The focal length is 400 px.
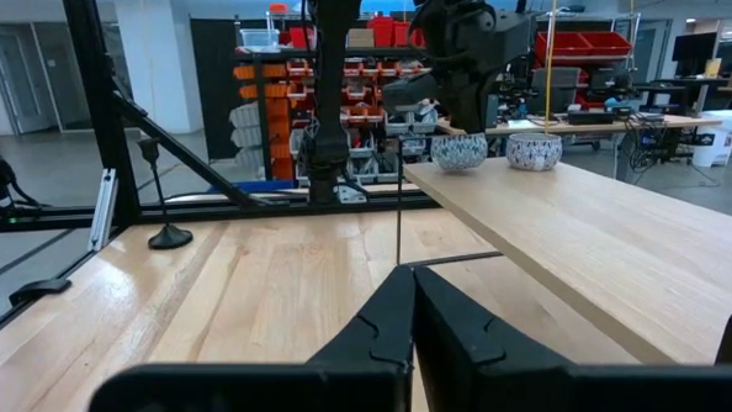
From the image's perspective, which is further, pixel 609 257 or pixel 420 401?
pixel 420 401

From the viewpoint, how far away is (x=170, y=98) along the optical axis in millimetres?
4414

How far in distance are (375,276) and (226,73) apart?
148.64 inches

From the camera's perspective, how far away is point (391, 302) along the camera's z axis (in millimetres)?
81

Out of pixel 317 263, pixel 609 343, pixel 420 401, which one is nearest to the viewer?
pixel 420 401

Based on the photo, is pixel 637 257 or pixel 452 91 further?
pixel 452 91

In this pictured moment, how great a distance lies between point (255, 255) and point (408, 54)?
2.058 meters

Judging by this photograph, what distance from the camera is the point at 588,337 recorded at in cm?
40.6

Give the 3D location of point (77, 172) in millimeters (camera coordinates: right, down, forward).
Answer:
(-2474, -290, 3429)

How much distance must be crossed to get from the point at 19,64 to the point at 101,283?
538.9 centimetres

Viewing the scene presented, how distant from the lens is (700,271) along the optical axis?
230 millimetres

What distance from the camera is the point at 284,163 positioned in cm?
287.5

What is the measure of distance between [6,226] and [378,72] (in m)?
2.011

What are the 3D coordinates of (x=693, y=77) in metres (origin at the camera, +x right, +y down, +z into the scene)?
(3.514, -1.383, 4.224)

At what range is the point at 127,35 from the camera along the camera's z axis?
13.806ft

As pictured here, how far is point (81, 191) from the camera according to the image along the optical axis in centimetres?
290.1

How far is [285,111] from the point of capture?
2667 mm

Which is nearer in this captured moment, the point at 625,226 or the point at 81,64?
the point at 625,226

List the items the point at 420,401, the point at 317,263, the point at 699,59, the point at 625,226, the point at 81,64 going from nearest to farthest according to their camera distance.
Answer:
1. the point at 625,226
2. the point at 420,401
3. the point at 317,263
4. the point at 81,64
5. the point at 699,59

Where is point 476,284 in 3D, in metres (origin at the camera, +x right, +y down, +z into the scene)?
(0.144, 0.102, 0.516)

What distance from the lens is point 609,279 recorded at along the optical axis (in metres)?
0.226

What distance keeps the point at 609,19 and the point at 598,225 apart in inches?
212.16

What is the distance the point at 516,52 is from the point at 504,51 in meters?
0.014
